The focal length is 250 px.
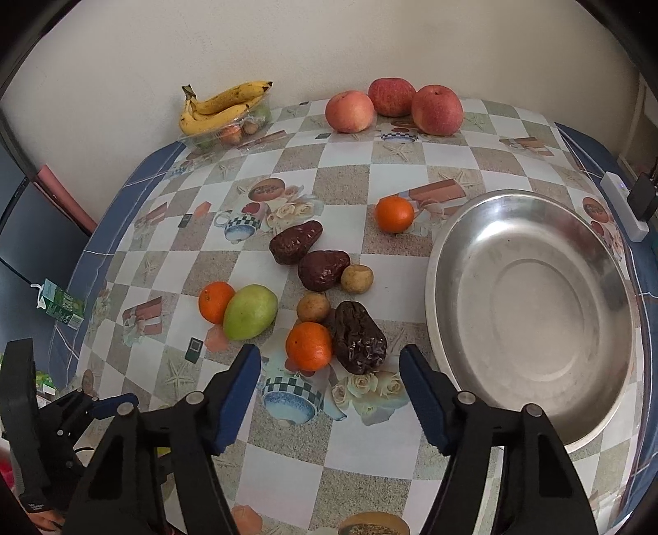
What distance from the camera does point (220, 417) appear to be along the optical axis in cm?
6.8

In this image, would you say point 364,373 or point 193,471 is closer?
point 193,471

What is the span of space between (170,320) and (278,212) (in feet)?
0.576

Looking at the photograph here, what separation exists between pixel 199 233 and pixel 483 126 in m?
0.448

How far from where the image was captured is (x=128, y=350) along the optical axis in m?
0.239

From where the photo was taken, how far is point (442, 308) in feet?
0.546

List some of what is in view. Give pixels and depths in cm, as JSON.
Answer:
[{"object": "steel bowl", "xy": [531, 307], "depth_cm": 16.5}, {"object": "dark wrinkled fruit", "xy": [359, 338], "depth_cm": 15.8}, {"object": "lone orange", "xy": [394, 214], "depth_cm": 20.6}]

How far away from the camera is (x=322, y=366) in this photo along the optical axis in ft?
0.564

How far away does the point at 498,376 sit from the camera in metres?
0.150

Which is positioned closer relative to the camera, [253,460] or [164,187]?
[253,460]

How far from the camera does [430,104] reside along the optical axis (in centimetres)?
24.6

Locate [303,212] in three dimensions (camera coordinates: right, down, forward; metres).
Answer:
(-0.027, -0.076, 0.267)

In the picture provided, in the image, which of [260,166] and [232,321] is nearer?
[232,321]

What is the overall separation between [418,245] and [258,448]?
0.725 feet

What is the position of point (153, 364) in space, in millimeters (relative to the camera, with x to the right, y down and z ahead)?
(-194, 91, 222)

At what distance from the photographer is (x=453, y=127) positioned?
260 mm

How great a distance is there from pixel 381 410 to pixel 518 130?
0.445 m

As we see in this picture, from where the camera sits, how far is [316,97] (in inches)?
16.06
